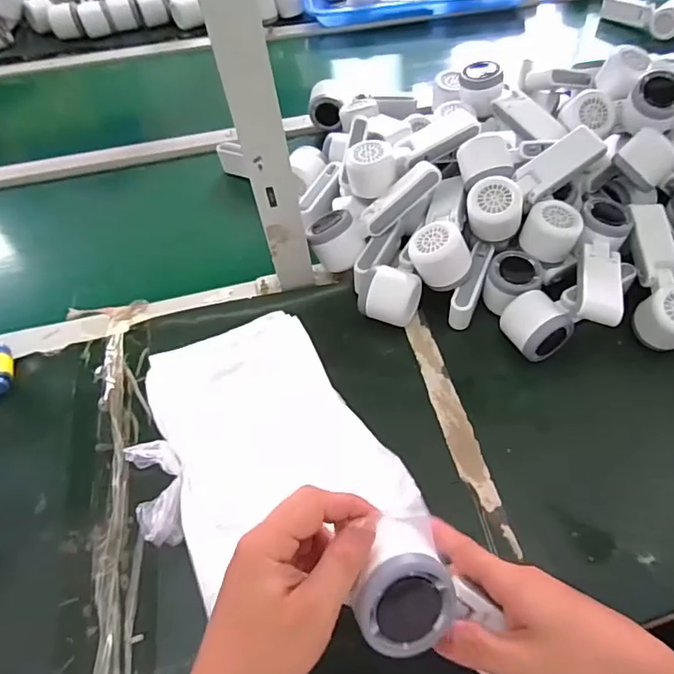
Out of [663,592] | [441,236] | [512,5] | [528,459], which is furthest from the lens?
[512,5]

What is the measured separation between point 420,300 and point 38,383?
410 millimetres

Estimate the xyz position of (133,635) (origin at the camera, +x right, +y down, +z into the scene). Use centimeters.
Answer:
(-15.3, 22.8, 42.7)

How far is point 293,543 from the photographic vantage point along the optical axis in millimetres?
294

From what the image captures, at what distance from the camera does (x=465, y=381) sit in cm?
53.0

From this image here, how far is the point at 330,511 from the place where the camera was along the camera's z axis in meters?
0.305

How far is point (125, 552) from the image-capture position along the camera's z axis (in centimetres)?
46.4

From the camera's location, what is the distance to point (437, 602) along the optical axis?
0.998 ft

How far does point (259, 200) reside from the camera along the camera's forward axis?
0.505 meters

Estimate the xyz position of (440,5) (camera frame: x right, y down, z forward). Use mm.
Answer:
(209, -663, 1005)

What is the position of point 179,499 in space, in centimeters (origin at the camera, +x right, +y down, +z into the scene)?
(-12.4, 13.1, 44.2)

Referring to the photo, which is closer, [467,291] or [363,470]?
[363,470]

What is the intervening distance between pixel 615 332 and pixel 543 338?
4.21 inches

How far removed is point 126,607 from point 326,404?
0.220 metres

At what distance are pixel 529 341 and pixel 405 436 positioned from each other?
0.157 metres

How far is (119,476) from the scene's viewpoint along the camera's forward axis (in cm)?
49.9

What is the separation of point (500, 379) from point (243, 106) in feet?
1.158

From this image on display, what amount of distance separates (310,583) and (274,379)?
0.225 meters

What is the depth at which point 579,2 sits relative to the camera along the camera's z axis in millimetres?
1072

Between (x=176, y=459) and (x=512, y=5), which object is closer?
(x=176, y=459)

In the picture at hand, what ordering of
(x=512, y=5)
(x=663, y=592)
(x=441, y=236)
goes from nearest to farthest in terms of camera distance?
(x=663, y=592)
(x=441, y=236)
(x=512, y=5)

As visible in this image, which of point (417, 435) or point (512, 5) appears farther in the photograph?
point (512, 5)

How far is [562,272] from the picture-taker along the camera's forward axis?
1.826 feet
